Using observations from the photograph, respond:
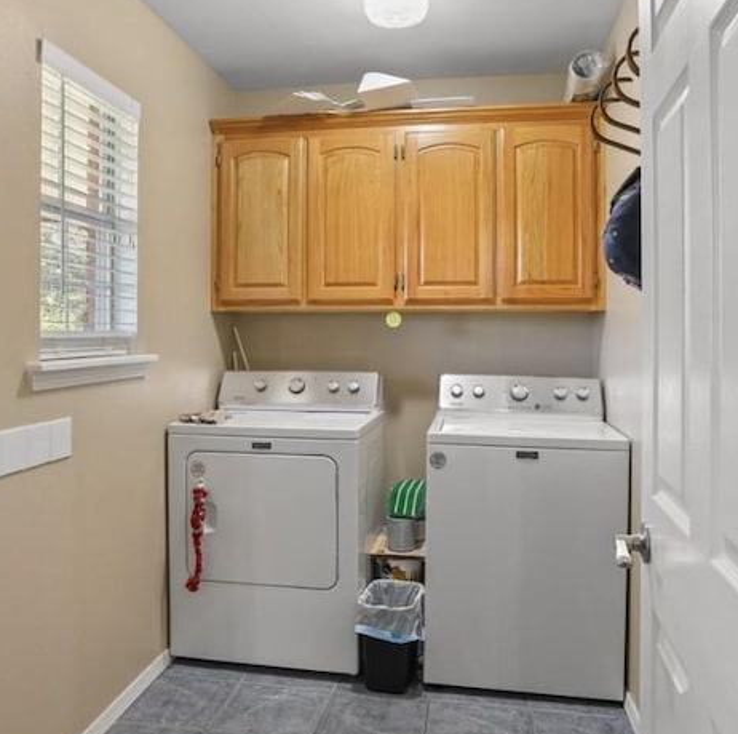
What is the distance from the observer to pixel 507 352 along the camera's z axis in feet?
11.1

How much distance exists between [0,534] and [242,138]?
2063 mm

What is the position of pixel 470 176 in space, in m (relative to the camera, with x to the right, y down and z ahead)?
(0.44, -0.82, 3.04)

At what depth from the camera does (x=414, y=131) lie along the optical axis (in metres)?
3.06

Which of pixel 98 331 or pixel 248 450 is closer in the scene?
pixel 98 331

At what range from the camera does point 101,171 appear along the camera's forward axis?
226cm

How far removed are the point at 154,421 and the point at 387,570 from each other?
1219 mm

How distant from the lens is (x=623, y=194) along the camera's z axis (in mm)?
1546

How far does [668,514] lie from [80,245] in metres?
1.82

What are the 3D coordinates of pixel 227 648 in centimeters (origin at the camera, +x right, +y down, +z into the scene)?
(-56, 110, 277)

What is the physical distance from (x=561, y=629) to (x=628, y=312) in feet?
3.76

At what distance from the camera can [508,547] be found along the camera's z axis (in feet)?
8.45

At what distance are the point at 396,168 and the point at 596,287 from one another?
0.99m

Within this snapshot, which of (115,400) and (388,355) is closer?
(115,400)

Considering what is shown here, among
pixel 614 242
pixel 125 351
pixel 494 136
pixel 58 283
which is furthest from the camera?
pixel 494 136

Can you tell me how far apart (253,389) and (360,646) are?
4.08ft

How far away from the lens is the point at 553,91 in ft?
10.8

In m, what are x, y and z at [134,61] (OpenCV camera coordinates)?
(-0.84, -1.10, 2.46)

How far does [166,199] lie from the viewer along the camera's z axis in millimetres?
2721

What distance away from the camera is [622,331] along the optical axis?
8.58 ft

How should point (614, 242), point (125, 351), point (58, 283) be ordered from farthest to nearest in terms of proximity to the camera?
point (125, 351)
point (58, 283)
point (614, 242)

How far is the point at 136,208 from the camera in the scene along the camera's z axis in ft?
8.07

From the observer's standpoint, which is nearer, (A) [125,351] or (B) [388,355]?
(A) [125,351]
